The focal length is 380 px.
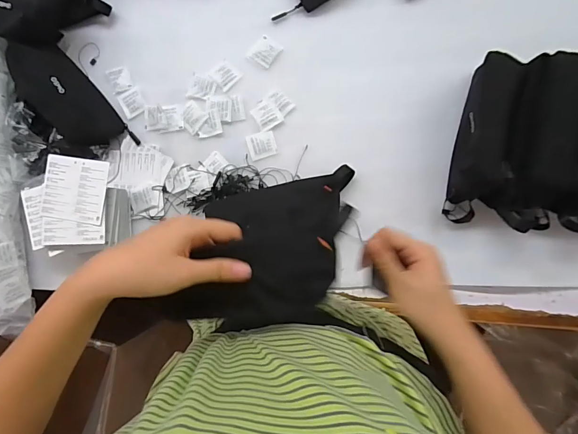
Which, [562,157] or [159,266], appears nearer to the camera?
[159,266]

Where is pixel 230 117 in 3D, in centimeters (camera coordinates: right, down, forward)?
(-9.2, -15.3, 57.1)

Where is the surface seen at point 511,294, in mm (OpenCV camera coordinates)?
(304, 107, 543)

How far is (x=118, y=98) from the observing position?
588 mm

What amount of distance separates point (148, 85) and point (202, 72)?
0.093 meters

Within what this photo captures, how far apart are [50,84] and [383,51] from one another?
50.0cm

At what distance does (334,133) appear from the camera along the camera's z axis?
0.565m

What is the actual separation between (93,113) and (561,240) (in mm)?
698

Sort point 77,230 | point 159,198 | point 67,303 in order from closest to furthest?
point 67,303 → point 77,230 → point 159,198

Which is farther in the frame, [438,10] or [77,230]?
[438,10]

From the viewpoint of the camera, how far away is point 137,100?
0.588 m

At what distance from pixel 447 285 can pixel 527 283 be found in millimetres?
247

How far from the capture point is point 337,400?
0.261 m

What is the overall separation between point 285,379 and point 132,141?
1.486 ft

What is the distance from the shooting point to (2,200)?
1.758 ft

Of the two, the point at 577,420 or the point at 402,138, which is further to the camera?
the point at 577,420

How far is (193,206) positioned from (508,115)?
43.4 centimetres

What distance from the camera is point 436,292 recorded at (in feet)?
1.196

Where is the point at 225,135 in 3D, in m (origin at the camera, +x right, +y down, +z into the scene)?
(-0.099, -0.126, 0.573)

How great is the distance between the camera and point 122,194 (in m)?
0.552

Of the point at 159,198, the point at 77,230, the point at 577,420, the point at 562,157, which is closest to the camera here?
the point at 562,157

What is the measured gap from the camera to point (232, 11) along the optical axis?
593 mm

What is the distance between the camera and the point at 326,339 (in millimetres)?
354
